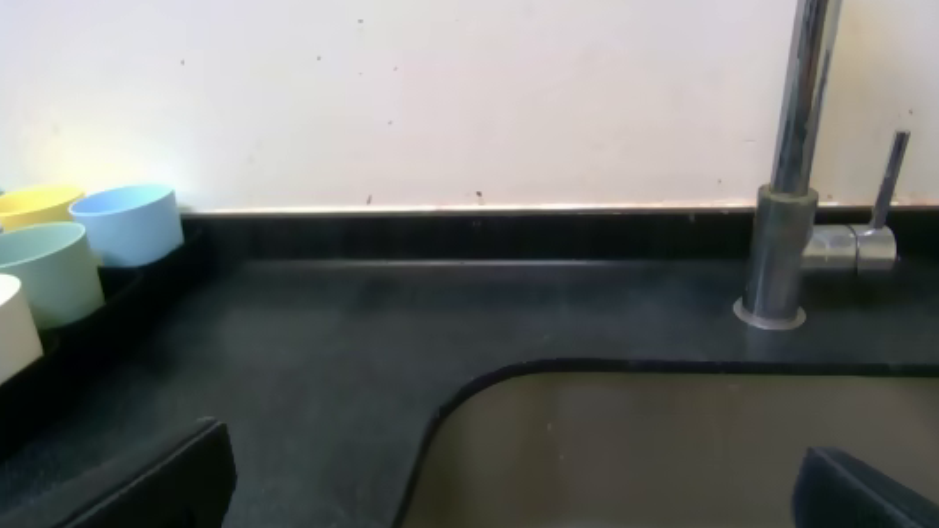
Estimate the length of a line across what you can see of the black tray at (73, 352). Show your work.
Physical span ≈ 4.3 cm
Edges: (51, 329), (98, 378)
Span in pixels = sqrt((98 - 51)^2 + (378 - 329)^2) = 68 px
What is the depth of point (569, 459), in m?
0.395
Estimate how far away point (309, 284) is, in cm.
49.2
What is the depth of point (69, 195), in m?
0.513
